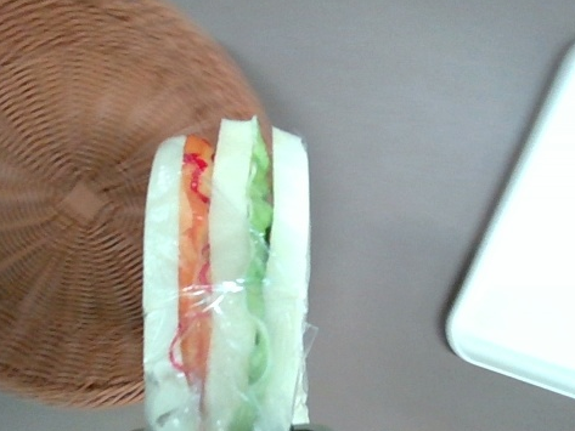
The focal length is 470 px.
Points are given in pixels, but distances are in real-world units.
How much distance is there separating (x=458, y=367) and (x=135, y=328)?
0.880ft

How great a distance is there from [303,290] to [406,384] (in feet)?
1.031

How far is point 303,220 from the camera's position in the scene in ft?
0.397

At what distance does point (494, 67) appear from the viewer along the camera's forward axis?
0.343 m

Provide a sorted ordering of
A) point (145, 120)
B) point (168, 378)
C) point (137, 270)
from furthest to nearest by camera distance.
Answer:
point (137, 270) → point (145, 120) → point (168, 378)

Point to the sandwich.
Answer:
(230,312)

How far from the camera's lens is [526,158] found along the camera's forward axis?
351 millimetres

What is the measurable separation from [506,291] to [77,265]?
0.340 meters

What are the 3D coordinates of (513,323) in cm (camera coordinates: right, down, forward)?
(18.5, 8.8, 37.3)

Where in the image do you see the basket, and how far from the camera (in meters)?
(33, 191), 0.361 meters

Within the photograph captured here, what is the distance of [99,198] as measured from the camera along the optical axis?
36.0 centimetres

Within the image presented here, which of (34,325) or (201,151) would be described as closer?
(201,151)

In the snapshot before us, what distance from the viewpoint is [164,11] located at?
29.3 centimetres

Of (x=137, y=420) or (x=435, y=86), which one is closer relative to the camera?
(x=435, y=86)

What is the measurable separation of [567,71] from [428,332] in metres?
0.221

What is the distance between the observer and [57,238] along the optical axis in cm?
36.6

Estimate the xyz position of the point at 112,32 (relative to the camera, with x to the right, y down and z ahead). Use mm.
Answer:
(-114, -120, 320)

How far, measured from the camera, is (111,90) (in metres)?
0.343

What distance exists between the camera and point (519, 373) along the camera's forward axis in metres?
0.379
